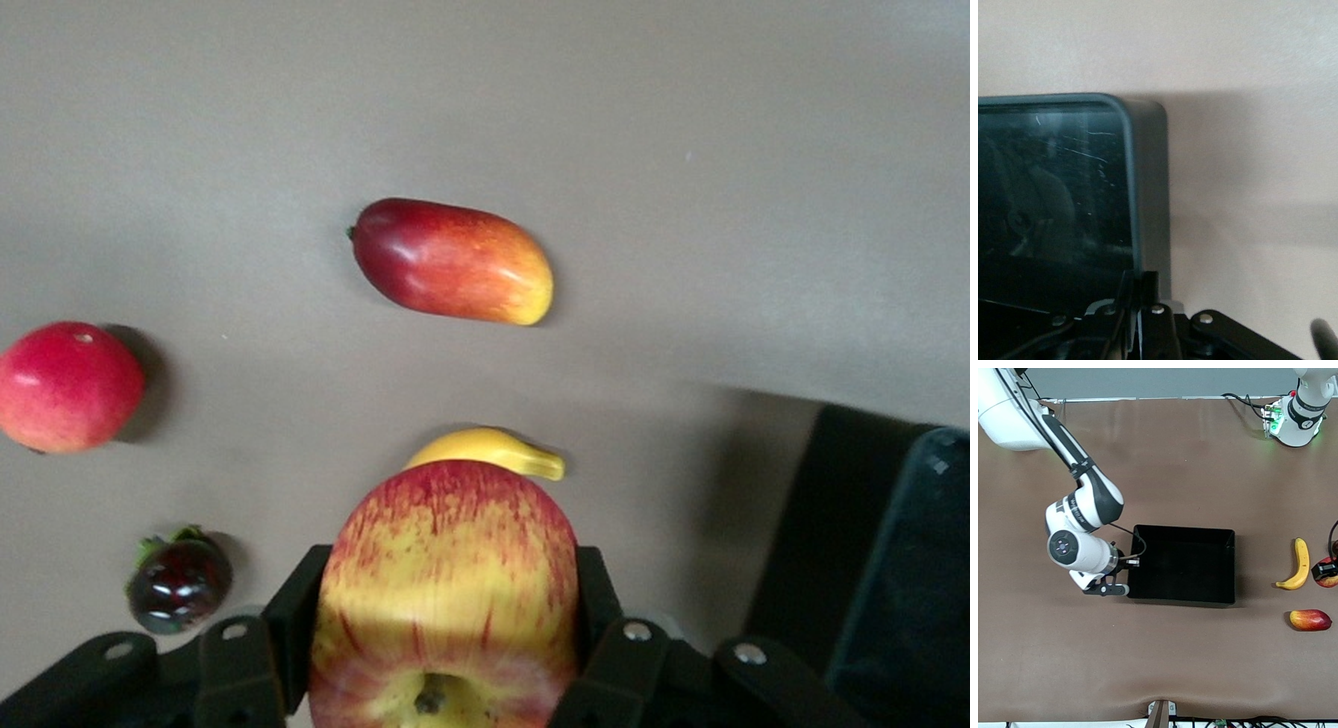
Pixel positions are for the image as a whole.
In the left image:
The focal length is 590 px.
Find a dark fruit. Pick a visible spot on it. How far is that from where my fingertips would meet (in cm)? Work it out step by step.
Where the fingertips would meet: pixel (452, 592), depth ≈ 16.4 cm
Dark fruit: pixel (179, 582), depth ≈ 36.8 cm
Forward = object depth - fingertip depth = 36.8 - 16.4 = 20.4 cm
Right of the fingertips ≈ -18.6 cm
Down from the fingertips ≈ 7.1 cm
Straight-line distance = √(forward² + right² + down²) = √(20.4² + (-18.6)² + 7.1²) = 28.5 cm
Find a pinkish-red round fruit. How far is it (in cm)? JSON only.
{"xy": [62, 388], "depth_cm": 33.0}
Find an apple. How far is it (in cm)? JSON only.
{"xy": [443, 584], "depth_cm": 12.0}
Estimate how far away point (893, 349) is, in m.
0.38
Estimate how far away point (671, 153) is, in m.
0.36
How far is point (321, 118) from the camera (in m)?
0.37
